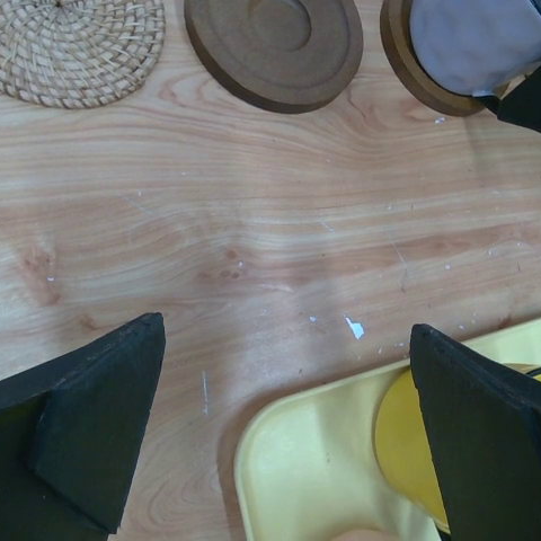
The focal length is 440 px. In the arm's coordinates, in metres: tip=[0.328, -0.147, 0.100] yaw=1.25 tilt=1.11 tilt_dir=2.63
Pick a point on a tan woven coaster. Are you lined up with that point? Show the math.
Tan woven coaster: pixel (53, 53)
Spot straight below the gripper: (227, 340)
Gap right in the image ≈ -0.096 m
Gap up in the image ≈ 0.134 m
Image right, in the arm's axes = (cos(yaw), sin(yaw)) = (cos(1.25), sin(1.25)) = (0.315, 0.949)
Image up, in the arm's axes = (-sin(yaw), cos(yaw)) = (-0.949, 0.315)
Move = gap right × image right + gap up × image up = -0.096 × (0.315, 0.949) + 0.134 × (-0.949, 0.315) = (-0.157, -0.049) m
Goal = tip + move = (0.328, -0.147) + (-0.157, -0.049) = (0.171, -0.196) m
Length of the move = √((-0.157)² + (-0.049)²) = 0.164 m
Lined up (within 0.02 m)? 0.164 ≥ 0.02, so no
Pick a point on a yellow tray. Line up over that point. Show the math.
Yellow tray: pixel (309, 481)
Spot straight below the gripper: (227, 340)
Gap right in the image ≈ 0.048 m
Gap up in the image ≈ -0.072 m
Image right, in the arm's axes = (cos(yaw), sin(yaw)) = (cos(1.25), sin(1.25)) = (0.315, 0.949)
Image up, in the arm's axes = (-sin(yaw), cos(yaw)) = (-0.949, 0.315)
Move = gap right × image right + gap up × image up = 0.048 × (0.315, 0.949) + (-0.072) × (-0.949, 0.315) = (0.083, 0.023) m
Goal = tip + move = (0.328, -0.147) + (0.083, 0.023) = (0.411, -0.124) m
Length of the move = √(0.083² + 0.023²) = 0.086 m
Lined up to begin with (within 0.02 m)? 0.086 ≥ 0.02, so no
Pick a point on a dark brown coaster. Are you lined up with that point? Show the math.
Dark brown coaster: pixel (286, 55)
Spot straight below the gripper: (227, 340)
Gap right in the image ≈ 0.023 m
Gap up in the image ≈ 0.165 m
Image right, in the arm's axes = (cos(yaw), sin(yaw)) = (cos(1.25), sin(1.25)) = (0.315, 0.949)
Image up, in the arm's axes = (-sin(yaw), cos(yaw)) = (-0.949, 0.315)
Move = gap right × image right + gap up × image up = 0.023 × (0.315, 0.949) + 0.165 × (-0.949, 0.315) = (-0.149, 0.074) m
Goal = tip + move = (0.328, -0.147) + (-0.149, 0.074) = (0.179, -0.073) m
Length of the move = √((-0.149)² + 0.074²) = 0.166 m
Lined up (within 0.02 m)? 0.166 ≥ 0.02, so no
